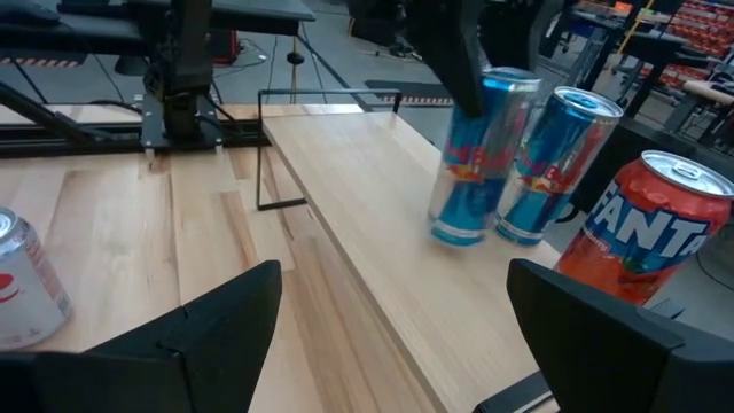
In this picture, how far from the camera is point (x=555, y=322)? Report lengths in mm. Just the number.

85

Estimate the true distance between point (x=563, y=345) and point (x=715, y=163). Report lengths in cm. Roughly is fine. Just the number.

258

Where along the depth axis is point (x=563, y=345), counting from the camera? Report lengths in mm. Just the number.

82

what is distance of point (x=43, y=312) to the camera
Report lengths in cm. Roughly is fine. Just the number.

33

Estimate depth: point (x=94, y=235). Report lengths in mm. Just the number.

456

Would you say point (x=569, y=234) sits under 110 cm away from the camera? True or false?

False

